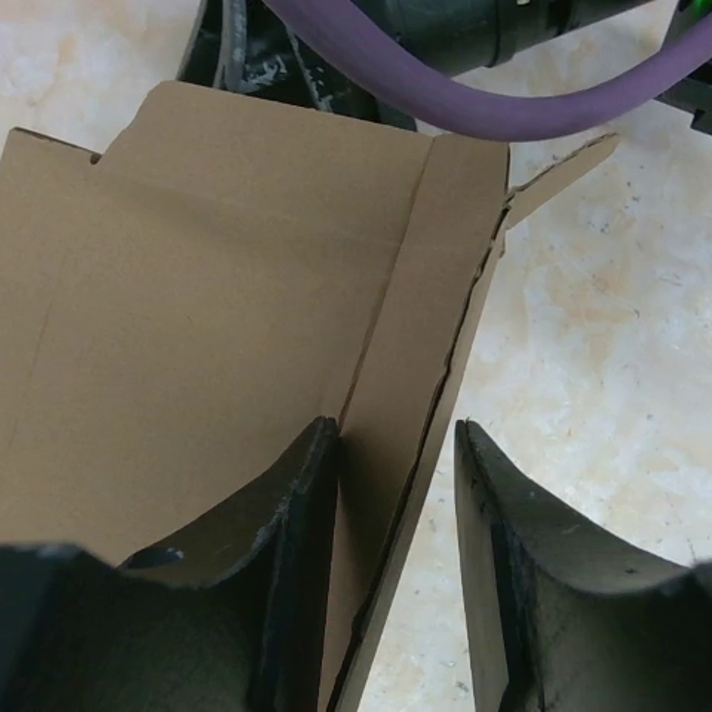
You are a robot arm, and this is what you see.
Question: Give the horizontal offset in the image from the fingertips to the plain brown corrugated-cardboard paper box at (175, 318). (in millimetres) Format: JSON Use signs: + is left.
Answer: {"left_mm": 61}

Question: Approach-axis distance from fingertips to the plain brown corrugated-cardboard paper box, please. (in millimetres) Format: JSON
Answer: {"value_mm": 39}

